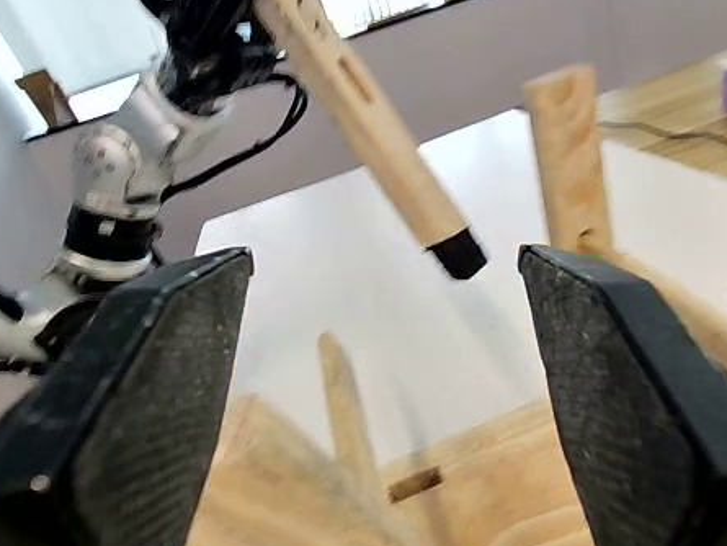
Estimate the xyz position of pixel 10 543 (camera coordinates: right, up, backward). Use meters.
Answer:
(-0.036, -0.027, -0.053)

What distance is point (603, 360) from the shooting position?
0.067 m

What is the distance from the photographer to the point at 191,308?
0.247ft

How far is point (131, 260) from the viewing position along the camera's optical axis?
41.5cm

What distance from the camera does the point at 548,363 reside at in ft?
0.296

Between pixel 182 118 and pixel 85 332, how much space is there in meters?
0.331

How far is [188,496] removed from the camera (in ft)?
0.247

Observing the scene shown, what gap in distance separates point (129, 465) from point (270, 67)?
1.016 ft

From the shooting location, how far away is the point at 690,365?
0.057 m

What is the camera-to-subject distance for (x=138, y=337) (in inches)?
2.48

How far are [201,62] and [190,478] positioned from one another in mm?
299

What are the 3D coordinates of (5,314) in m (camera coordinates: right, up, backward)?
(-0.267, -0.030, -0.383)

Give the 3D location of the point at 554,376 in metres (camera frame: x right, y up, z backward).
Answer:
(0.034, -0.018, -0.088)

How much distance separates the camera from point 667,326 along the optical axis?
0.202 feet

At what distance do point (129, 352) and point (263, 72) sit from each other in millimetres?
310

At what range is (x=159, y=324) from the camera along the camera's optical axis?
2.61 inches
